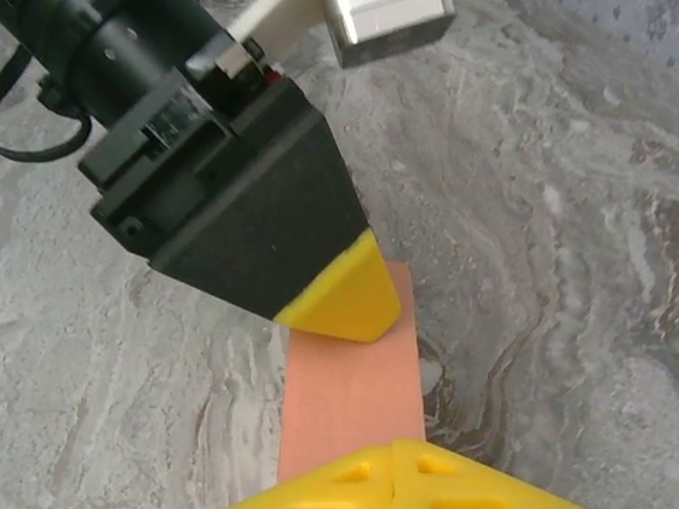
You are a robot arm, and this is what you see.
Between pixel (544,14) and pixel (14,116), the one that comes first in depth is pixel (14,116).
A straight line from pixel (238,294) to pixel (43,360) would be 197 millimeters long.
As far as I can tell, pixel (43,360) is 293 millimeters from the camera.
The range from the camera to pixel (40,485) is 248 millimeters.
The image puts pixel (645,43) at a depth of 572 millimeters.
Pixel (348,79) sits 505 millimeters from the camera.
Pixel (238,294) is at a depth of 147 millimeters.
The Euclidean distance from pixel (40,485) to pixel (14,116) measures 314 millimeters.
